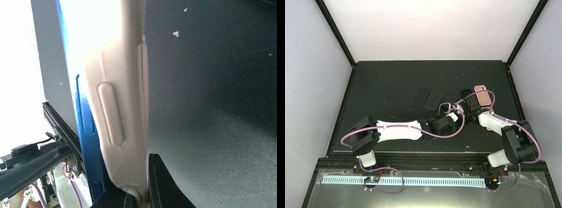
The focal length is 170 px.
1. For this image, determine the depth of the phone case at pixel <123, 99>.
about 4.6 cm
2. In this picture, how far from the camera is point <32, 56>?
about 63.7 cm
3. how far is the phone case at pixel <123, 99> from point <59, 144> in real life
about 47.8 cm
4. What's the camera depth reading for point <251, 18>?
about 9.4 cm
